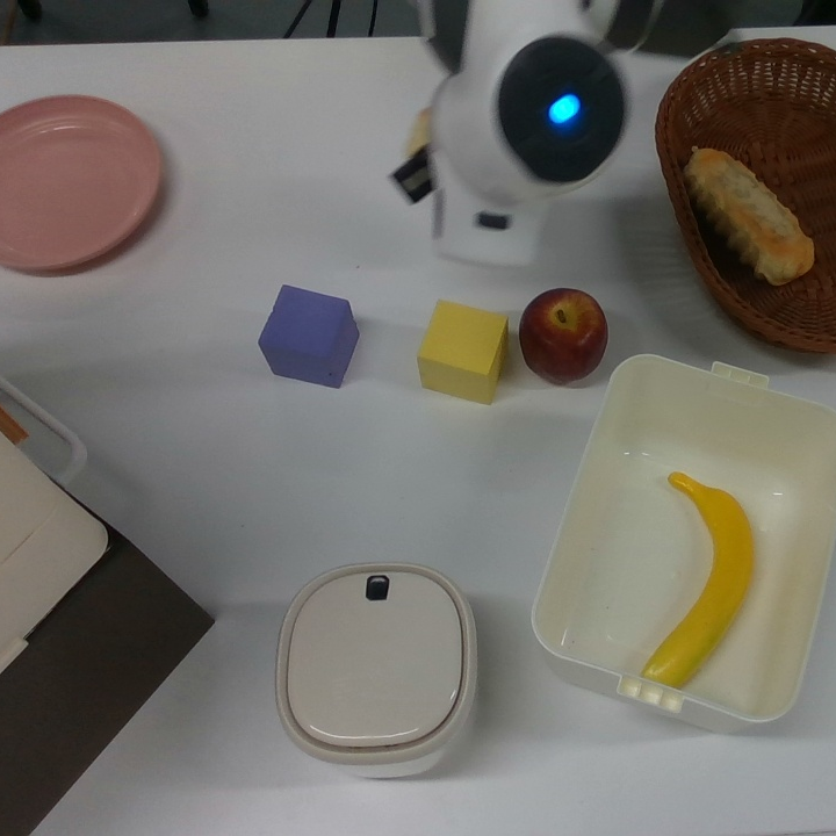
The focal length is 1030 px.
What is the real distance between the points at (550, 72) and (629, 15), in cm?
8.2
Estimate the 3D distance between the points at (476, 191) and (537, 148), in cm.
12.7
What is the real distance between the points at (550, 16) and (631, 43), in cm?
8.8
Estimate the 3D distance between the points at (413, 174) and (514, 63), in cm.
26.8
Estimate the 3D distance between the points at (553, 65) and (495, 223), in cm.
16.8
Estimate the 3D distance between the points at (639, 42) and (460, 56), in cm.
10.4
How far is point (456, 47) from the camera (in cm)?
53.8
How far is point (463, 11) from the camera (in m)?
0.53
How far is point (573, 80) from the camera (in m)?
0.50
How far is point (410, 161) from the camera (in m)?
0.76
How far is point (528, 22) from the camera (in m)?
0.50
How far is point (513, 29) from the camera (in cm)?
49.9
